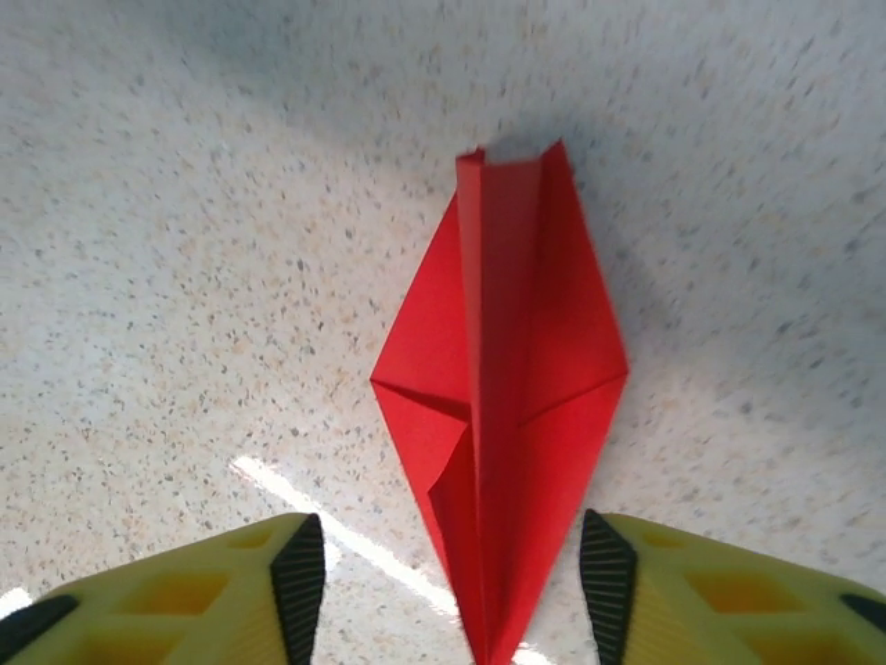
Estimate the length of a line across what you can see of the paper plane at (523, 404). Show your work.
Physical size ≈ 9.6 cm
Endpoints: (383, 349), (605, 437)
Apparent size = √((605 - 383)² + (437 - 349)²) = 239 px
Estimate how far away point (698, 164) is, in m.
0.20
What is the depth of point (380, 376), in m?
0.23
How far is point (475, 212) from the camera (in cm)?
15.0
